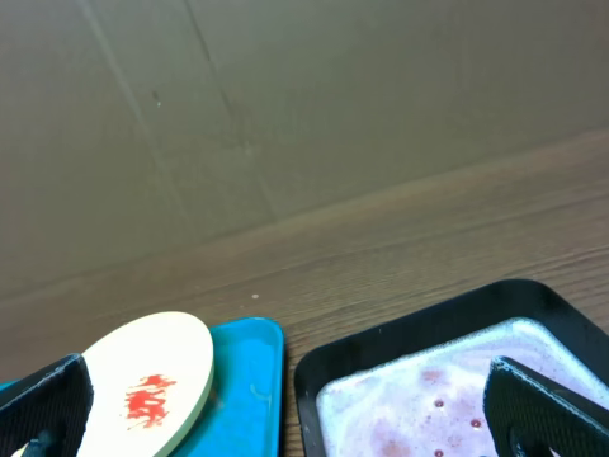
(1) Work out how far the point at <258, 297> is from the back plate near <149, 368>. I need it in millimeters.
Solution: It comes to 139 mm.
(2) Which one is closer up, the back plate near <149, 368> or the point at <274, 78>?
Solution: The back plate near <149, 368> sits closer.
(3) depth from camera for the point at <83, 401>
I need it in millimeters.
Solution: 90 mm.
